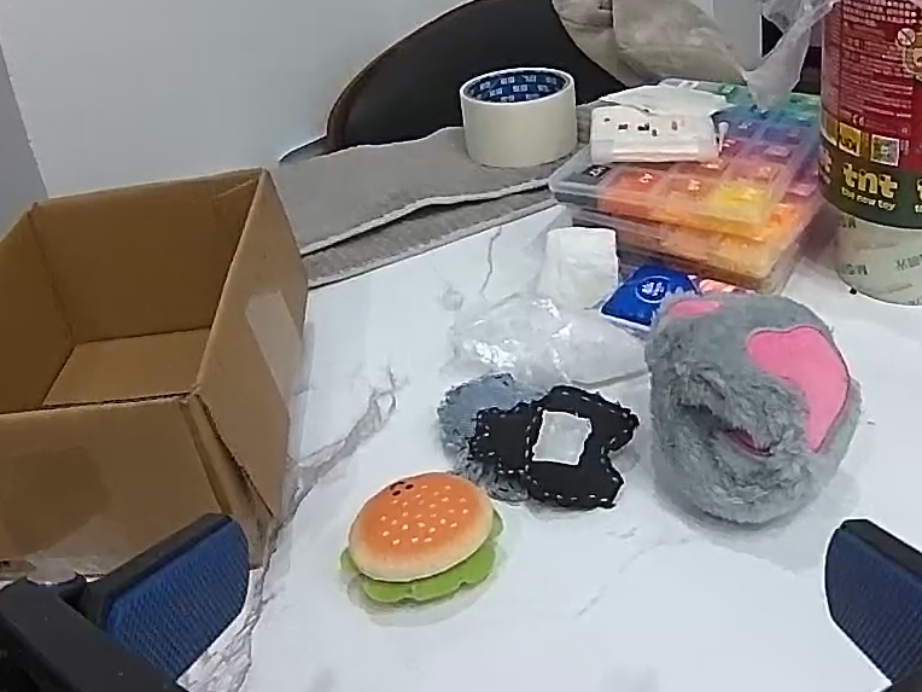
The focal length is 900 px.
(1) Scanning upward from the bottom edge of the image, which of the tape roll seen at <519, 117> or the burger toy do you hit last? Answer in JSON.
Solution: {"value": "the tape roll"}
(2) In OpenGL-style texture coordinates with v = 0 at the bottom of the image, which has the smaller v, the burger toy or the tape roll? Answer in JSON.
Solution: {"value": "the burger toy"}
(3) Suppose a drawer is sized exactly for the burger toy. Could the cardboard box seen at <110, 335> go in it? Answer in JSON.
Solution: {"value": "no"}
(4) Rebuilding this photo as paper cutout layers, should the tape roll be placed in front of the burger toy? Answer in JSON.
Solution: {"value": "no"}
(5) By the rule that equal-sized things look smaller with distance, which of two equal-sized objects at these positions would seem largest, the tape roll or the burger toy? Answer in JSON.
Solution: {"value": "the burger toy"}
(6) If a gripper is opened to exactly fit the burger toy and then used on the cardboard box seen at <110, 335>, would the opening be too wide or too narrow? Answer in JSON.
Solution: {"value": "too narrow"}
